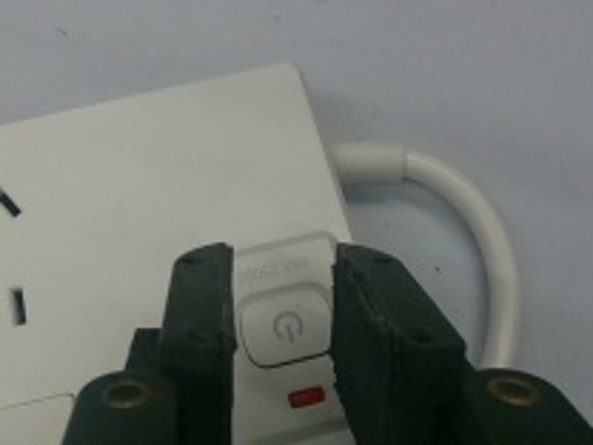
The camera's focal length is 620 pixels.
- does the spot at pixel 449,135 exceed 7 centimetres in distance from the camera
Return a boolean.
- True
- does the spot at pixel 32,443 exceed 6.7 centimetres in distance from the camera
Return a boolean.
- True
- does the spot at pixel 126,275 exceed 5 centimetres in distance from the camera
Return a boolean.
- True
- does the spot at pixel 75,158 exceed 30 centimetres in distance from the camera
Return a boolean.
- False
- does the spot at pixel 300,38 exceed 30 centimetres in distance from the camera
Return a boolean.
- False
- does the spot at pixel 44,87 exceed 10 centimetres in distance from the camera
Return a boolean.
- True
